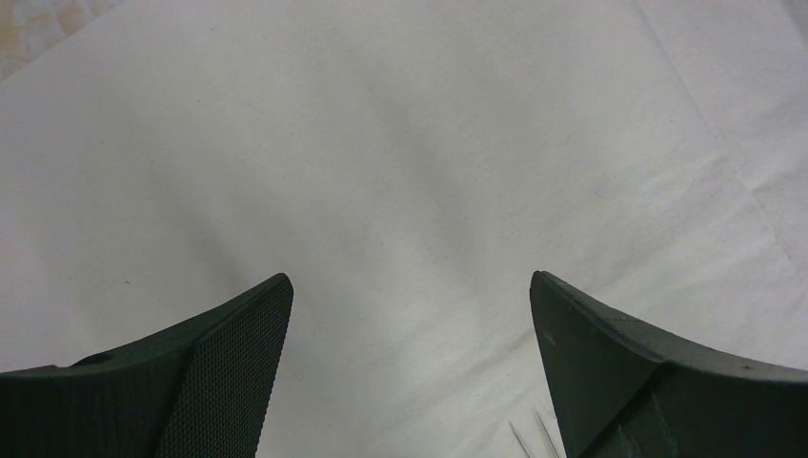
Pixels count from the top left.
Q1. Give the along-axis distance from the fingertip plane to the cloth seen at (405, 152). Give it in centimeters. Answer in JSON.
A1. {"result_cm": 11}

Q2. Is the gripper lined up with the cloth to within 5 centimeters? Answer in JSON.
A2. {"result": true}

